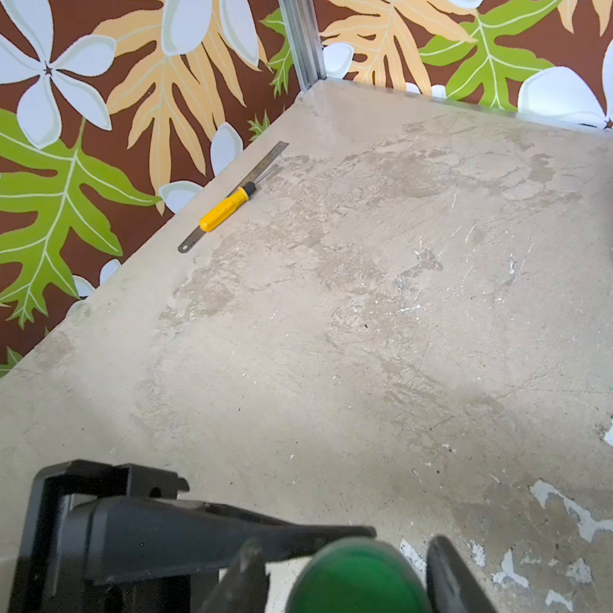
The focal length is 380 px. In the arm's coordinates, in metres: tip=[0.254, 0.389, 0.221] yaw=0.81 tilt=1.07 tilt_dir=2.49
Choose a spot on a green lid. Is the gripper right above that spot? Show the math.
Green lid: pixel (360, 610)
Where the gripper would land: (345, 560)
Error right in the image ≈ 0.005 m
Error up in the image ≈ -0.010 m
Image right, in the arm's axes = (cos(yaw), sin(yaw)) = (cos(0.81), sin(0.81)) = (0.689, 0.724)
Image up, in the arm's axes = (-sin(yaw), cos(yaw)) = (-0.724, 0.689)
Move = error right * image right + error up * image up = 0.005 * (0.689, 0.724) + (-0.010) * (-0.724, 0.689) = (0.011, -0.003) m
Goal = tip + move = (0.254, 0.389) + (0.011, -0.003) = (0.265, 0.386) m
Distance to move = sqrt(0.011^2 + (-0.003)^2) = 0.011 m
Lined up (within 0.02 m)? 0.011 < 0.02, so yes
